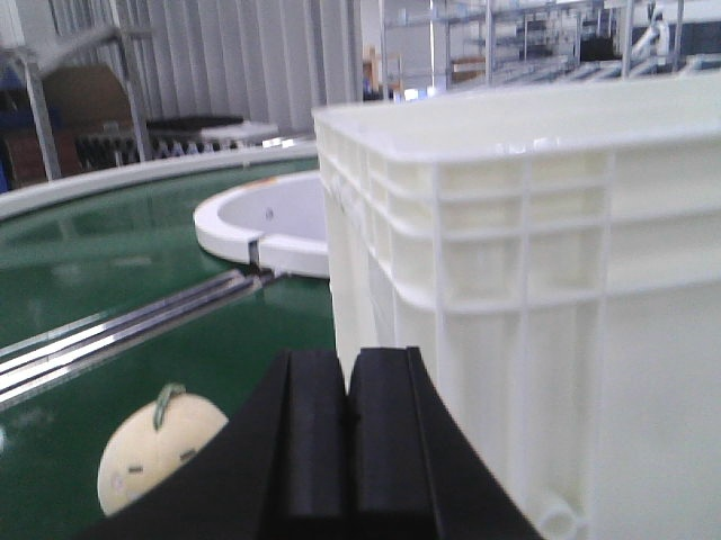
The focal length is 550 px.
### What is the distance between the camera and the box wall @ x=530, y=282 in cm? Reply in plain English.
The box wall @ x=530, y=282 sits about 19.8 cm away.

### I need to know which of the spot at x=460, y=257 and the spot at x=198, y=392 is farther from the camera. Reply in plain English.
The spot at x=198, y=392 is further.

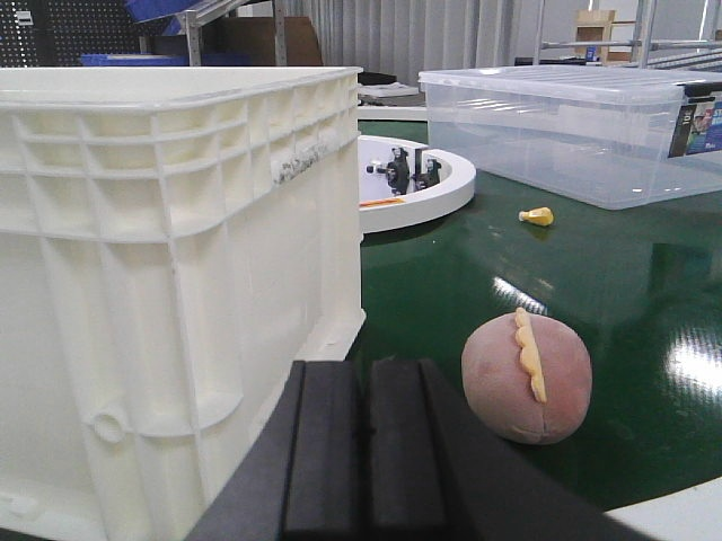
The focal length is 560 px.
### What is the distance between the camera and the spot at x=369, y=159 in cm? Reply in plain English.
The spot at x=369, y=159 sits about 123.0 cm away.

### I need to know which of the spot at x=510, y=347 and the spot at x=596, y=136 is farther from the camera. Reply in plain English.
The spot at x=596, y=136 is further.

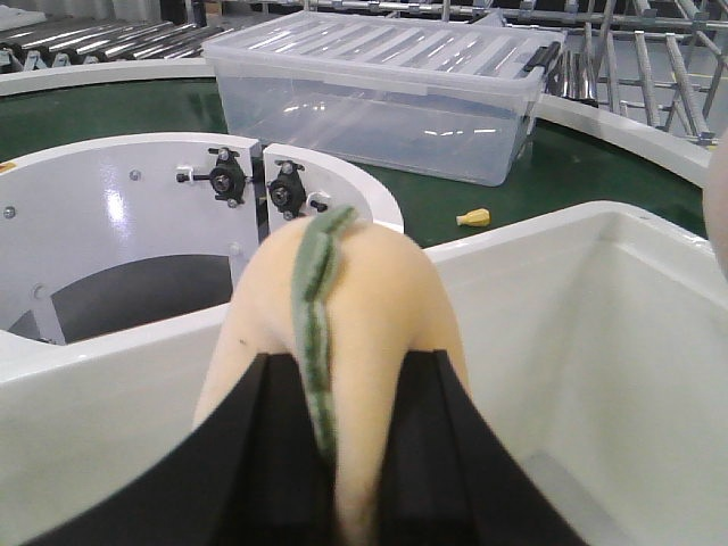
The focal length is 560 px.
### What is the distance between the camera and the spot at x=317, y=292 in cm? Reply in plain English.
The spot at x=317, y=292 sits about 10.6 cm away.

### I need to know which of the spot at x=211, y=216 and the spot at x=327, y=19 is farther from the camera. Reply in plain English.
The spot at x=327, y=19 is further.

